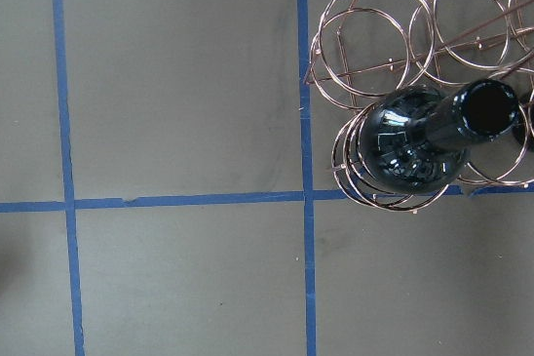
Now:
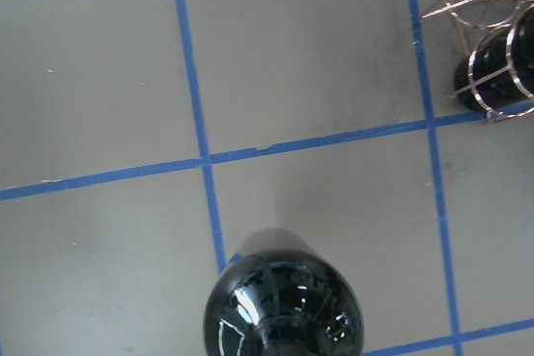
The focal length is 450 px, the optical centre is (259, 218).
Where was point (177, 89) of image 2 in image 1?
[47, 130]
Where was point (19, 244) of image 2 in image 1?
out of view
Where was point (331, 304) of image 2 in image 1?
moved
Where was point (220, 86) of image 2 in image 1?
[91, 132]
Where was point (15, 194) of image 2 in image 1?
out of view
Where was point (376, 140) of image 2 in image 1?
[249, 205]
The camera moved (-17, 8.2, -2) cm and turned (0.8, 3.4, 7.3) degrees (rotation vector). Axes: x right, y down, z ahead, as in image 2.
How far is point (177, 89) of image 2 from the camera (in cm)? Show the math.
Match in image 1: (47, 130)
Lens distortion: small
Corrected for the turn = (47, 130) rotated by (-0.8, -3.4, -7.3) degrees = (4, 164)
Parallax in x = 4 - 177 = -173 px
Pixels from centre = 4 - 259 = -255 px
Depth = (focal length · move right - pixels from centre · move ahead) / parallax = (450 · (-17) - (-255) · (-2)) / (-173) = (-7650 - 510) / (-173) = -8160 / (-173) = 47.2 cm
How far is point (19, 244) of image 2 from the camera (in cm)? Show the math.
Match in image 1: out of view, so can't triangulate
Depth by eye ≈ 46.4 cm
